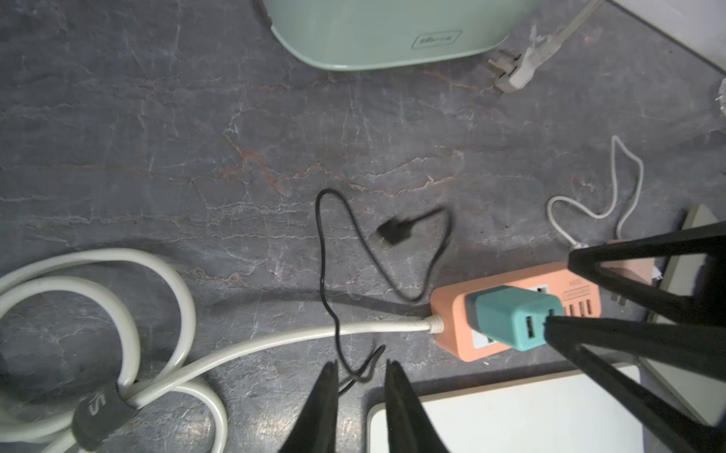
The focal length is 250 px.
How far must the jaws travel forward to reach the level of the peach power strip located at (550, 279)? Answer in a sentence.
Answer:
Ignoring sideways offset, the peach power strip located at (550, 279) is ahead of the fingertips along the gripper's axis by 0.101 metres.
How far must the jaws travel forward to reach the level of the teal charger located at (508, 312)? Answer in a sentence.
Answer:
Ignoring sideways offset, the teal charger located at (508, 312) is ahead of the fingertips along the gripper's axis by 0.055 metres.
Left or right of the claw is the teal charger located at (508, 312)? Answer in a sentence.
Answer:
With the gripper as reference, the teal charger located at (508, 312) sits to the right.
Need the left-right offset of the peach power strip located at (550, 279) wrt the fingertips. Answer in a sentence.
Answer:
In the left-right direction, the peach power strip located at (550, 279) is displaced from the claw by 0.152 metres right.
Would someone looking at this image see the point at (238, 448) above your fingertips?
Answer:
No.
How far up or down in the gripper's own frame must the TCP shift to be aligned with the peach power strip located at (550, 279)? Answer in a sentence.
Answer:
In the end effector's frame, the vertical correction needed to align with the peach power strip located at (550, 279) is 0.037 metres down.
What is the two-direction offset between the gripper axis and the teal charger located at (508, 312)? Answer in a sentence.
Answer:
To center the teal charger located at (508, 312) on the tool axis, the gripper moves 0.091 metres right and 0.025 metres down.
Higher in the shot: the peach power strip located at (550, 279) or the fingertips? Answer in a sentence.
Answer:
The peach power strip located at (550, 279) is higher in the shot.
